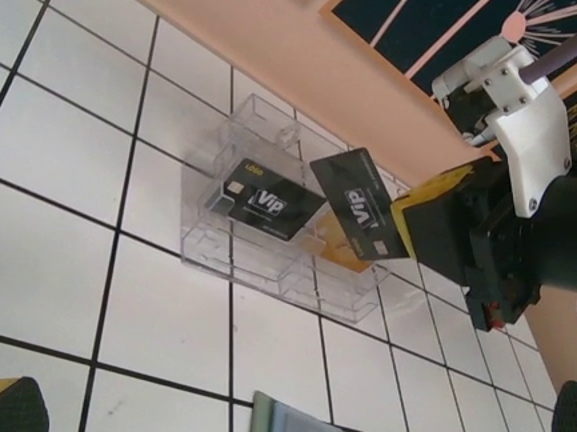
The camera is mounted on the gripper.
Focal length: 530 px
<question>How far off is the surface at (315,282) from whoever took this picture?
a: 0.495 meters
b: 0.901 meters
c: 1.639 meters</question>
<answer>a</answer>
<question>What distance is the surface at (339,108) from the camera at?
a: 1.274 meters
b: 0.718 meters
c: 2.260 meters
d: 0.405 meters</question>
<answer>b</answer>
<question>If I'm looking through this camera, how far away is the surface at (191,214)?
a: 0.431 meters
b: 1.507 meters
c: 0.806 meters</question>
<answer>a</answer>
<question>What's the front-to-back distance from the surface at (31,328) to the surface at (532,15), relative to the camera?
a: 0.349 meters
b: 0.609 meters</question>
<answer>a</answer>
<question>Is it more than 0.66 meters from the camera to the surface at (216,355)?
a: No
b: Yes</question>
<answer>a</answer>
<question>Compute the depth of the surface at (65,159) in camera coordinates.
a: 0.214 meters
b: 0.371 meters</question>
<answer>b</answer>
